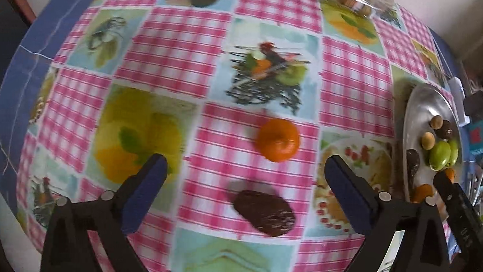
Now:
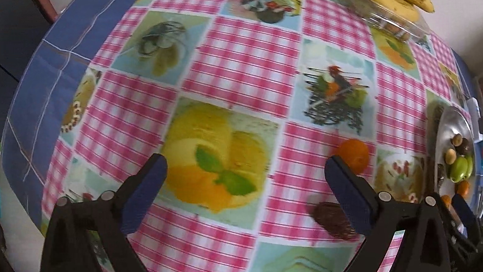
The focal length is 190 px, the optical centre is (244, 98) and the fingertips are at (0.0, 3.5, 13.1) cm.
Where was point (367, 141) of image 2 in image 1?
[306, 123]
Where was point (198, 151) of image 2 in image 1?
[122, 133]
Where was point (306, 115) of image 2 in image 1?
[228, 95]
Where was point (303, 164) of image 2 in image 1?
[223, 146]
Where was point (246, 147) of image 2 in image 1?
[162, 128]
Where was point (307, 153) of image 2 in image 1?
[227, 134]
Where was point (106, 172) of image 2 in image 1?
[58, 156]
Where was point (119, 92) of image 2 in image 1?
[70, 85]
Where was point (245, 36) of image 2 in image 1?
[176, 22]
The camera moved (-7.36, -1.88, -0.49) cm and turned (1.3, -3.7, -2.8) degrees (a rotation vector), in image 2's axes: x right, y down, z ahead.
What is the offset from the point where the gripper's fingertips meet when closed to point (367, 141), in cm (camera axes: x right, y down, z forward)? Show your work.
Same point in image 1: (306, 123)
Lens distortion: too large to triangulate
Depth by eye ≈ 19.3 cm
Right of the camera ≈ 15.1 cm
Down from the camera ≈ 5.2 cm
Offset = (right, down, depth) - fingertips = (15.1, 5.2, 19.3) - (0.0, 3.5, 13.1) = (15.1, 1.7, 6.2) cm
If I closed now, would that point be between the fingertips? no
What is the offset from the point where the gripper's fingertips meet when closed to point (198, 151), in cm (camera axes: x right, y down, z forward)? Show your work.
Same point in image 1: (122, 133)
Lens distortion: too large to triangulate
Depth by eye ≈ 18.4 cm
Right of the camera ≈ -4.7 cm
Down from the camera ≈ 5.3 cm
Offset = (right, down, depth) - fingertips = (-4.7, 5.3, 18.4) - (0.0, 3.5, 13.1) = (-4.7, 1.8, 5.3) cm
If I closed now, would that point be between the fingertips? no
